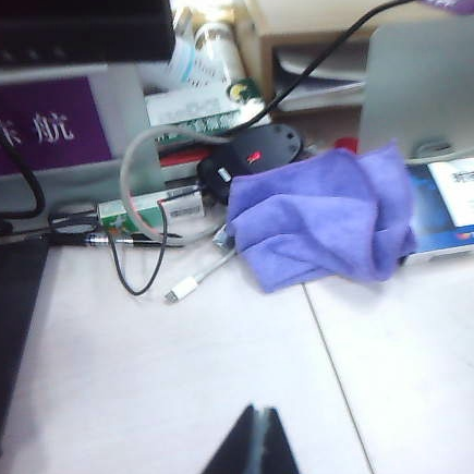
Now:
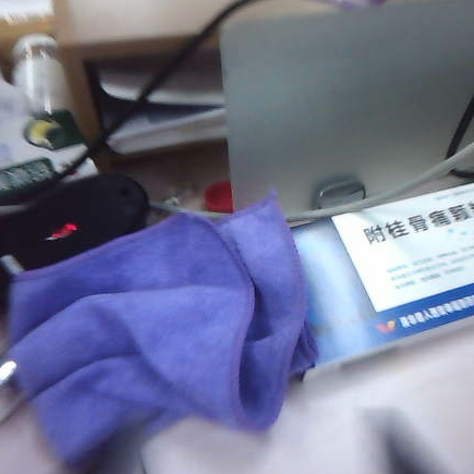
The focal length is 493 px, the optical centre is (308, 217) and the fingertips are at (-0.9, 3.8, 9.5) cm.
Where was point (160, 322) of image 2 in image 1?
[320, 214]
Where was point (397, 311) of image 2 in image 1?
[471, 227]
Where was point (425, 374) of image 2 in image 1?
out of view
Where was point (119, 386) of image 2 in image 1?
[293, 250]
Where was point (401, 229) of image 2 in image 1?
out of view
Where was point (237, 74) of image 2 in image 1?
[378, 61]
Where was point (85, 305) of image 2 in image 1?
[276, 199]
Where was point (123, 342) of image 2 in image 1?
[296, 224]
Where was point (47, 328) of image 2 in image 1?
[253, 210]
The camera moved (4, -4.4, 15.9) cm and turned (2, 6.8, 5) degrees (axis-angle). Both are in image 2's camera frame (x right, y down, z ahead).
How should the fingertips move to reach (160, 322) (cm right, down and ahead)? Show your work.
In image 1: (320, 214)
Lens distortion: small
With the camera's turn undone = (320, 214) rotated by (-2, -6.8, -5) degrees = (262, 233)
Parallax in x = 262 − 160 = 102 px
Pixels from centre = 262 − 308 = -46 px
Depth = (focal length × move right − pixels from centre × move ahead) / parallax = (493 × 4 − (-46) × 15.9) / 102 = (1972 − (-731.4)) / 102 = 2703.4 / 102 = 26.5 cm
Right of the camera = (x − centre x) × depth / focal length = (160 − 308) × 26.5 / 493 = -8.0 cm
Down from the camera = (y − centre y) × depth / focal length = (322 − 217) × 26.5 / 493 = 5.6 cm
From the fingertips = (right, down, depth) − fingertips = (-8.0, 5.6, 26.5) − (-0.9, 3.8, 9.5) = (-7.1, 1.8, 17.0) cm
Is that point where the fingertips would close? no
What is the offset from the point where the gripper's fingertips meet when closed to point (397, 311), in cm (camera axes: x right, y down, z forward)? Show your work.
In image 1: (471, 227)
Lens distortion: small
With the camera's turn undone = (471, 227) rotated by (-2, -6.8, -5) degrees = (409, 232)
Parallax in y = 232 − 311 = -79 px
Pixels from centre = 232 − 217 = 15 px
Depth = (focal length × move down − pixels from centre × move ahead) / parallax = (493 × (-4.4) − 15 × 15.9) / (-79) = (-2169.2 − 238.5) / (-79) = -2407.7 / (-79) = 30.5 cm
Right of the camera = (x − centre x) × depth / focal length = (397 − 308) × 30.5 / 493 = 5.5 cm
Down from the camera = (y − centre y) × depth / focal length = (311 − 217) × 30.5 / 493 = 5.8 cm
From the fingertips = (right, down, depth) − fingertips = (5.5, 5.8, 30.5) − (-0.9, 3.8, 9.5) = (6.4, 2.0, 21.0) cm
Is that point where the fingertips would close? no
